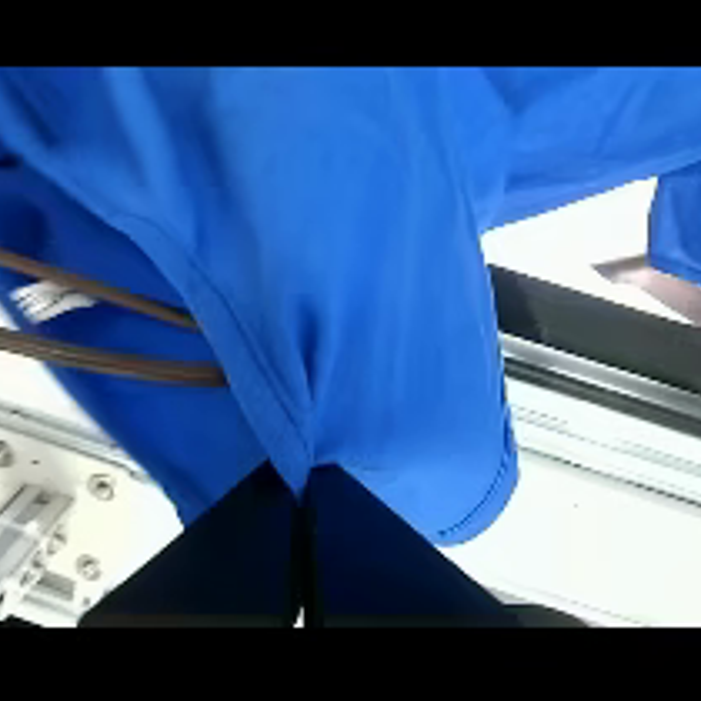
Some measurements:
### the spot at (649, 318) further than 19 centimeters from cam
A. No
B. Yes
B

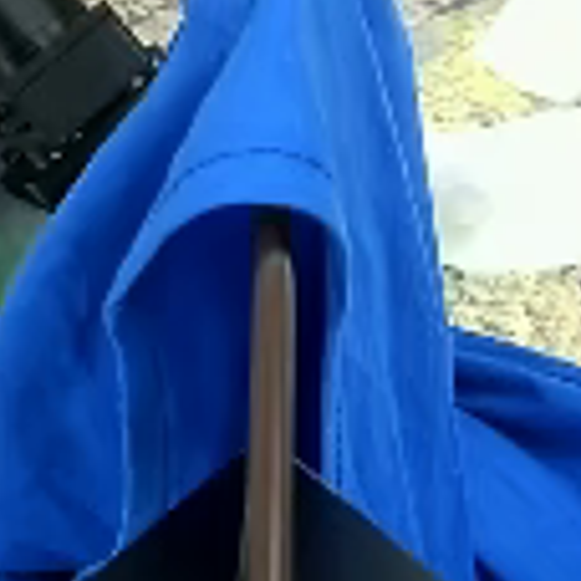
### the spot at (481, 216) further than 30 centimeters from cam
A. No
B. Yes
B

